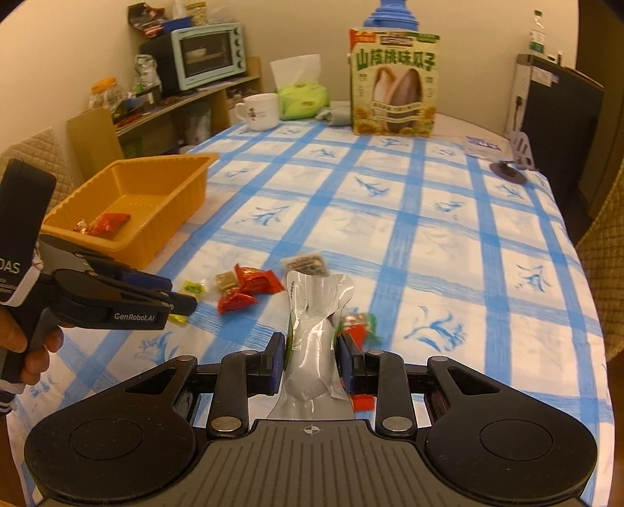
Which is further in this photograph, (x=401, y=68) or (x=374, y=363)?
(x=401, y=68)

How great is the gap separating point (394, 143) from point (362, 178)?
0.20m

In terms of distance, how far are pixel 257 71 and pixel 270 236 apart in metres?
1.37

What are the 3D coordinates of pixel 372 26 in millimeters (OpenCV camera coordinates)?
(138, -552, 479)

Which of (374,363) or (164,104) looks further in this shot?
(164,104)

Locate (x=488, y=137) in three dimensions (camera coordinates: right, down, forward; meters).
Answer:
(0.483, -0.360, 0.630)

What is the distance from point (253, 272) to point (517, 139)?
1.769 feet

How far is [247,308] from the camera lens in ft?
0.90

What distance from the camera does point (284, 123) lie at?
685 mm

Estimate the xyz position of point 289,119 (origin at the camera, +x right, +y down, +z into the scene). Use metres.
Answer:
(-0.057, -0.398, 0.702)

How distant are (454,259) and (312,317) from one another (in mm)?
236

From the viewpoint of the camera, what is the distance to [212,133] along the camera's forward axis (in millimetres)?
1261

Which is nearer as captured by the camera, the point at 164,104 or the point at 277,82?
the point at 277,82

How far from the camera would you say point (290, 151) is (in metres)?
0.54

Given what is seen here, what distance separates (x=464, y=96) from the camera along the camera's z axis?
3.160 ft

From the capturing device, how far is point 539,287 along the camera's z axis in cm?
26.9

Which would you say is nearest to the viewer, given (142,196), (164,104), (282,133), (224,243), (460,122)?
(224,243)

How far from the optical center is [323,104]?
2.276 feet

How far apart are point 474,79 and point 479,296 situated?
3.778 ft

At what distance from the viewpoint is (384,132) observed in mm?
590

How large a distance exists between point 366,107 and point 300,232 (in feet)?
1.24

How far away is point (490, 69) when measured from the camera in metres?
0.82

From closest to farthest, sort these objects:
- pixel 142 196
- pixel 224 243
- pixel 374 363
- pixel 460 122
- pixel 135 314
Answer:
1. pixel 374 363
2. pixel 135 314
3. pixel 224 243
4. pixel 142 196
5. pixel 460 122
